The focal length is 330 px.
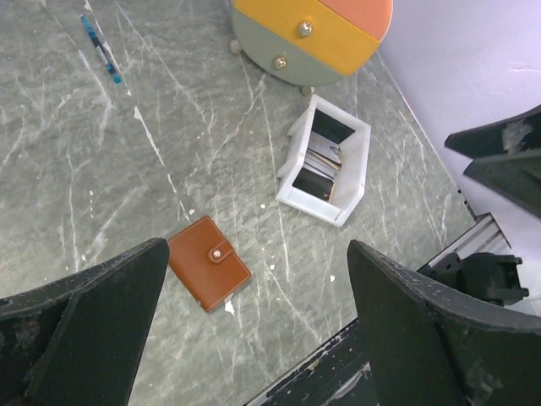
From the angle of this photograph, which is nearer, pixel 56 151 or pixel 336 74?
pixel 56 151

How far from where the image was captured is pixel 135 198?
43.8 centimetres

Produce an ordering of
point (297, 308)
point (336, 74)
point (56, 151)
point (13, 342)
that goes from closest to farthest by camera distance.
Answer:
1. point (13, 342)
2. point (56, 151)
3. point (297, 308)
4. point (336, 74)

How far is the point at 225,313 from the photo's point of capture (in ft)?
1.441

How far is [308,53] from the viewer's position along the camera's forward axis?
21.33 inches

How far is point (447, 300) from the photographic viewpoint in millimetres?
84

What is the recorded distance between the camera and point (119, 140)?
454mm

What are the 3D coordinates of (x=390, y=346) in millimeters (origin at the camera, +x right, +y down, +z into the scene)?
(39, 46, 107)

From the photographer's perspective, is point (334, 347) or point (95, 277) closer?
point (95, 277)

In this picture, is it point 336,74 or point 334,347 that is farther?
point 336,74

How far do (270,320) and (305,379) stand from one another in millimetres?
94

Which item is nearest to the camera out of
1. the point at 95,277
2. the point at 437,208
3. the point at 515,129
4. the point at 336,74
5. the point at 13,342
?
the point at 13,342

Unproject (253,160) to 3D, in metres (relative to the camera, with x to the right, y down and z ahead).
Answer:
(-0.027, -0.073, 0.539)

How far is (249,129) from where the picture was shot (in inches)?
21.88

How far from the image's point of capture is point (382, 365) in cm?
11.2

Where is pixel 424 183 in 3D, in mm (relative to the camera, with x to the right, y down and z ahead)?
(333, -46, 708)

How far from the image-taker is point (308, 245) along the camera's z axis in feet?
1.739

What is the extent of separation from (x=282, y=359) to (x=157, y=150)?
13.39 inches

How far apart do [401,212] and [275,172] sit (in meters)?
0.275

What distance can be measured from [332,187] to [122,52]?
397 mm

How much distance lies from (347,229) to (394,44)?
1.743 feet

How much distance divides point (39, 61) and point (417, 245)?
0.685m

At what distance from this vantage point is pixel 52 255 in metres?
0.377
